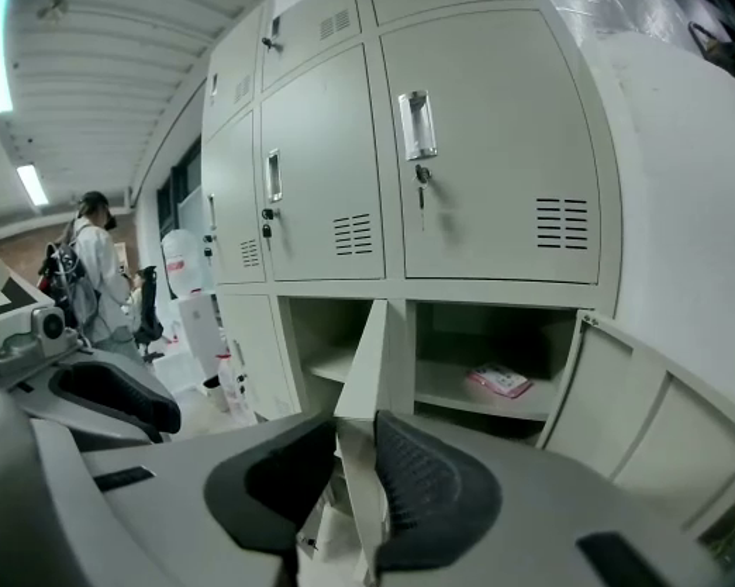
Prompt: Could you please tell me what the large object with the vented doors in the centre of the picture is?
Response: It is a metal locker cabinet.

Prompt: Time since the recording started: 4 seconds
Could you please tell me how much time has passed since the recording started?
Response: 4 seconds have passed since the recording started.

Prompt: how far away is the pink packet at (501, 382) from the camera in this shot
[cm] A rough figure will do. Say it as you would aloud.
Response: Forty-one centimetres.

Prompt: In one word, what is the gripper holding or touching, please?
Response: Door

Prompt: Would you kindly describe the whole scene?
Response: A gripper is in front of a pale metal locker cabinet, with some of its lower doors open and a pink and white packet on a shelf inside. To the left, a person wearing a backpack stands in the background near a water dispenser. The room has white walls and a ceiling with bright lights.

